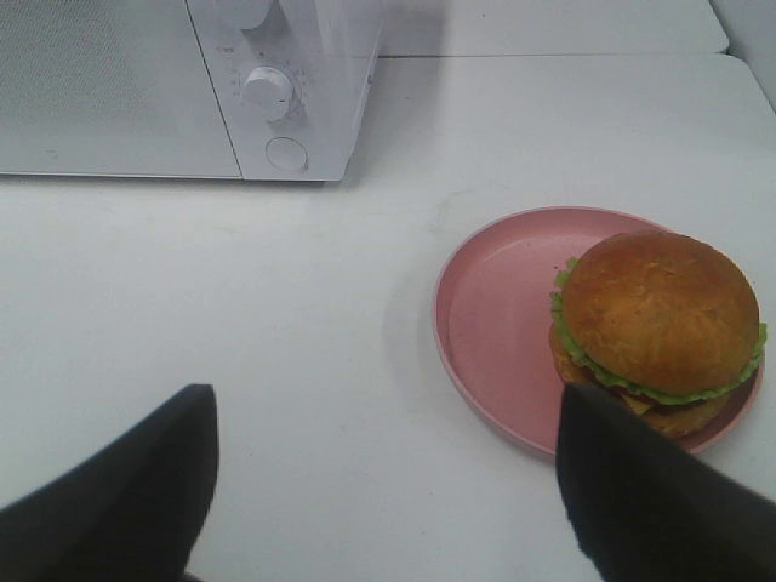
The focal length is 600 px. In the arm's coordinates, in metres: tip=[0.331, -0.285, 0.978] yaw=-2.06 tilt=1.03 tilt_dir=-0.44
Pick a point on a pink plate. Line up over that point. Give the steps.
Pink plate: at (485, 304)
Going straight down, the gripper lands: below the picture
Error right in the picture ≈ 0.059 m
Error up in the picture ≈ 0.201 m
Picture right, in the arm's axes = (cos(yaw), sin(yaw)) = (cos(-2.06), sin(-2.06)) = (-0.470, -0.883)
Picture up, in the arm's axes = (-sin(yaw), cos(yaw)) = (0.883, -0.470)
Move = error right × picture right + error up × picture up = 0.059 × (-0.470, -0.883) + 0.201 × (0.883, -0.470) = (0.150, -0.147) m
Target = tip + move = (0.331, -0.285) + (0.150, -0.147) = (0.481, -0.432) m
Length of the move = √(0.150² + (-0.147)²) = 0.210 m
Already lined up (within 0.02 m)? 0.210 ≥ 0.02, so no
